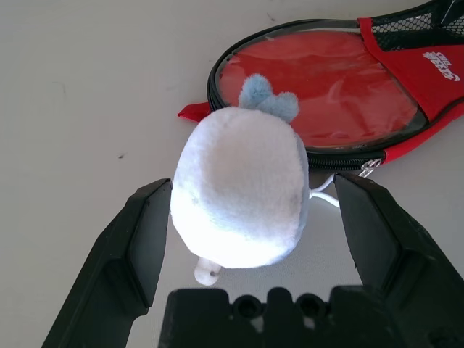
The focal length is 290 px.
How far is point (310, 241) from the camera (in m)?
0.194
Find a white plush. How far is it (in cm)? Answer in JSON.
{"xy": [239, 185], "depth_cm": 12.7}
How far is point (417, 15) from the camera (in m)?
0.279
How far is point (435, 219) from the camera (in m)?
0.202
